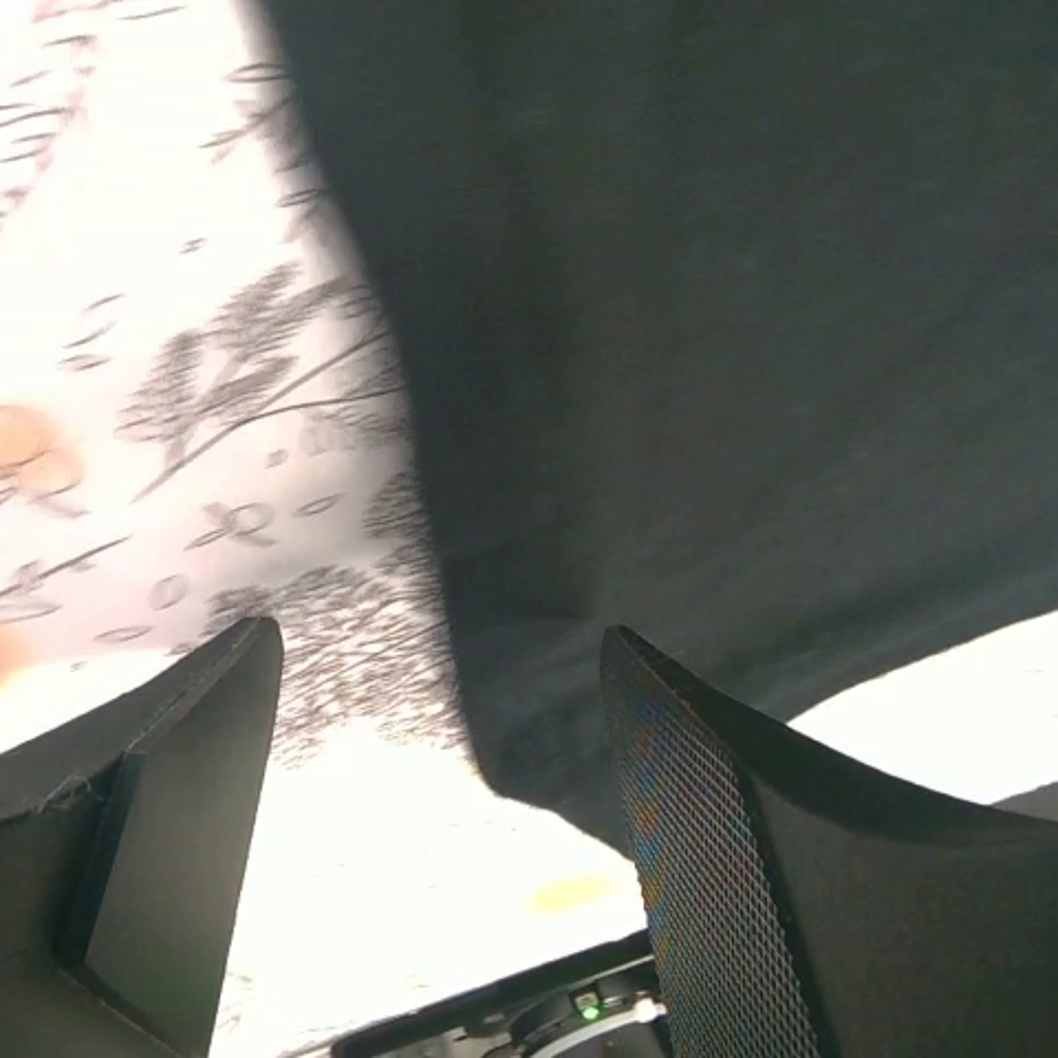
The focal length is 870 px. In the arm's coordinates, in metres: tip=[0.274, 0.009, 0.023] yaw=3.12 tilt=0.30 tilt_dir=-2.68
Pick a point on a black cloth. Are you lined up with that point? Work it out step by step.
Black cloth: pixel (774, 292)
Where the gripper would land: (415, 591)
Offset right in the picture ≈ 0.058 m
Offset up in the picture ≈ 0.052 m
Picture right, in the arm's axes = (cos(yaw), sin(yaw)) = (cos(3.12), sin(3.12)) = (-1.000, 0.022)
Picture up, in the arm's axes = (-sin(yaw), cos(yaw)) = (-0.022, -1.000)
Move = offset right × picture right + offset up × picture up = 0.058 × (-1.000, 0.022) + 0.052 × (-0.022, -1.000) = (-0.059, -0.051) m
Target = tip + move = (0.274, 0.009) + (-0.059, -0.051) = (0.215, -0.042) m
Length of the move = √((-0.059)² + (-0.051)²) = 0.078 m
Lined up (within 0.02 m)? 0.078 ≥ 0.02, so no
